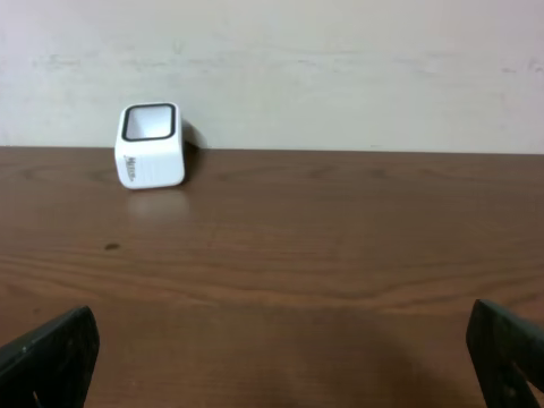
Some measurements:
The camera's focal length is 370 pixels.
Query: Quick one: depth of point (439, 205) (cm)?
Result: 45.5 cm
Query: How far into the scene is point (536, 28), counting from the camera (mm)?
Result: 487 mm
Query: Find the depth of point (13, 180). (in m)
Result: 0.543 m
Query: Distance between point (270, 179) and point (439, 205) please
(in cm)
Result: 22.6 cm
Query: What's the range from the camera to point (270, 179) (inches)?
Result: 20.7 in
